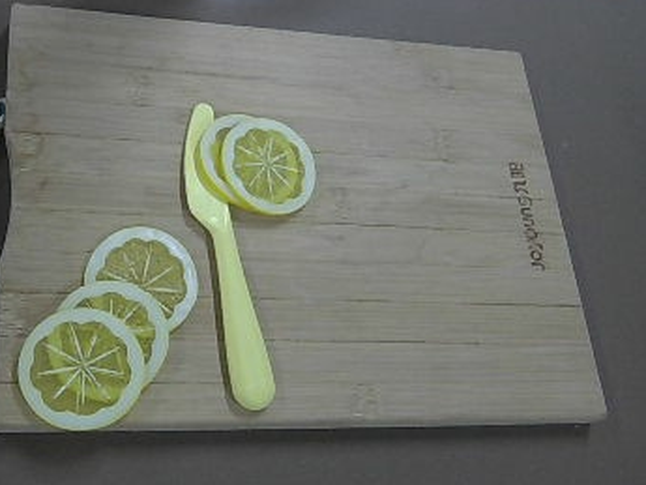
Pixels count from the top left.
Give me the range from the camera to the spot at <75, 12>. 49cm
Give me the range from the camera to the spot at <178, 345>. 43cm
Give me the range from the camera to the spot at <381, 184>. 51cm
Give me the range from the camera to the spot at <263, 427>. 44cm
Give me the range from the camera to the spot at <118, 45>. 49cm
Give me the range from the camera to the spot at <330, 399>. 45cm
